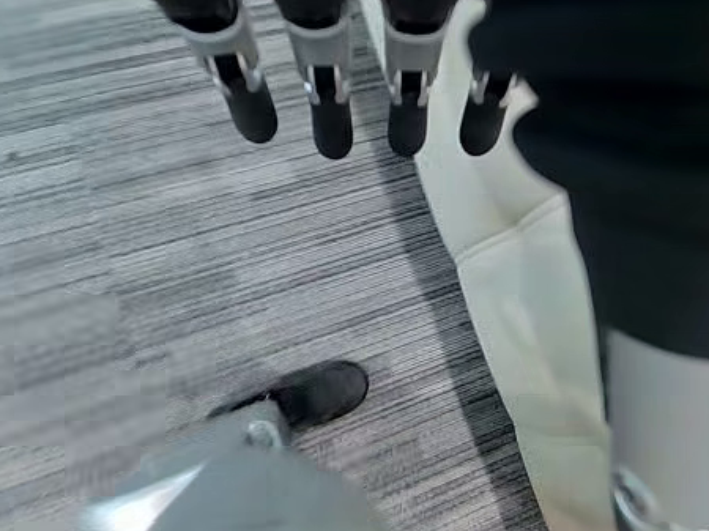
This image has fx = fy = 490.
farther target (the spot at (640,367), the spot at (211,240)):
The spot at (211,240).
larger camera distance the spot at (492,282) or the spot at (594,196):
The spot at (492,282).
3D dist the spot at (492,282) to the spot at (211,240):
13.4 inches.
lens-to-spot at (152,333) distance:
23.1 inches.
